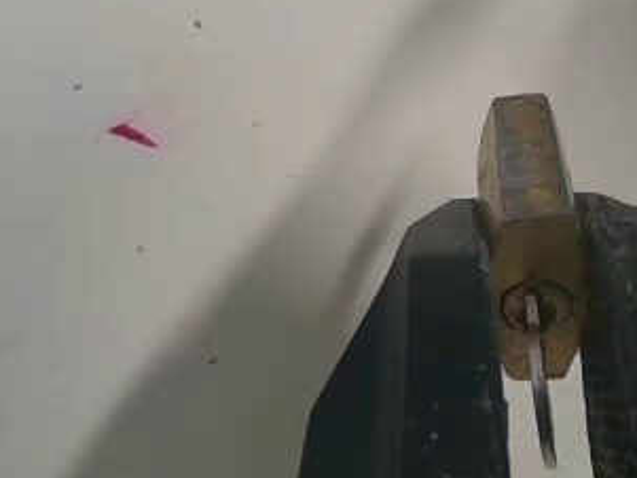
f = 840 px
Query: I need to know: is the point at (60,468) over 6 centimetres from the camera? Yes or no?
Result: yes
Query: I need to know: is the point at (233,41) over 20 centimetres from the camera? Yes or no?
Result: no
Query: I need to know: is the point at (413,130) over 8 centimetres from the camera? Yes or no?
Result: yes
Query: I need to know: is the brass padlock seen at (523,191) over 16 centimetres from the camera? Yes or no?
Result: no
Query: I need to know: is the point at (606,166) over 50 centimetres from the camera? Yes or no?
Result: no
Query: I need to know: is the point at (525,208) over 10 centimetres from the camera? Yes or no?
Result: no
